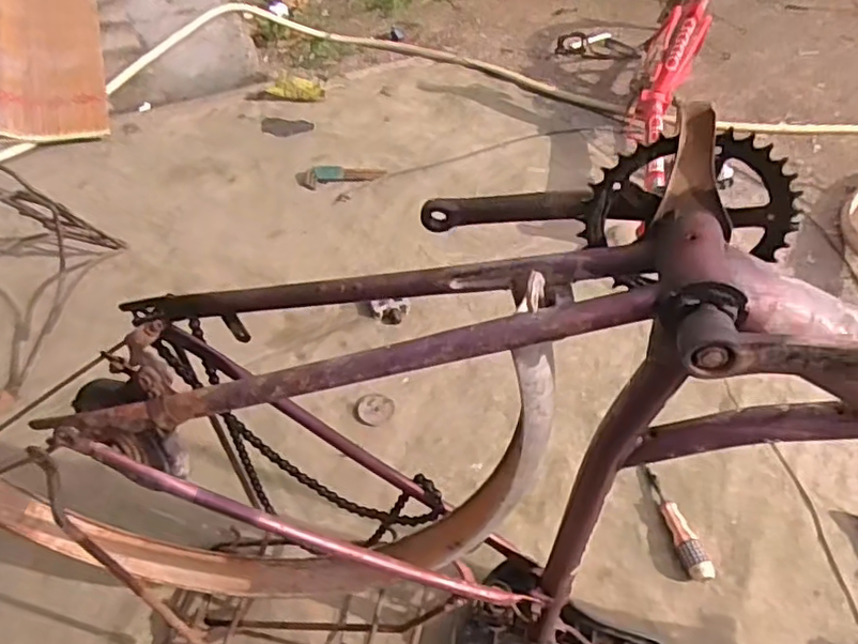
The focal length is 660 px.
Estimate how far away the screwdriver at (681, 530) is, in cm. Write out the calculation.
Edges: (641, 468), (706, 580)
Actual size across the line of sight ≈ 18.3 cm
Size in pixels = √((706 - 641)² + (580 - 468)²) = 129 px
Distance from the camera = focal length · actual size / size in pixels = 660 · 18.3 / 129 = 93.6 cm
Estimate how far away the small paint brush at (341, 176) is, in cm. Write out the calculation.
Edges: (298, 184), (385, 171)
Actual size across the line of sight ≈ 18.7 cm
Size in pixels = √((385 - 298)² + (184 - 171)²) = 88 px
Distance from the camera = focal length · actual size / size in pixels = 660 · 18.7 / 88 = 140.2 cm
